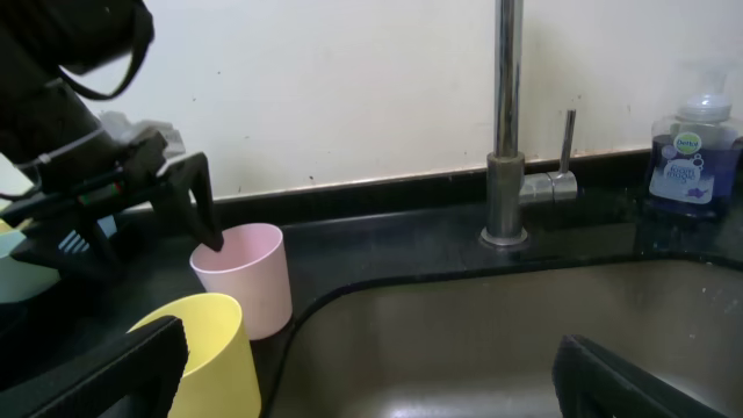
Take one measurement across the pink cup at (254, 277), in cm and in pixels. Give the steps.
Actual size ≈ 10.0 cm
Edge pixels: (224, 231), (285, 324)
Size in pixels = √((285 - 224)² + (324 - 231)²) = 111 px
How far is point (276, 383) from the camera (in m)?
0.28
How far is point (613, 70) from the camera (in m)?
0.45
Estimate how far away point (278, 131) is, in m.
0.48
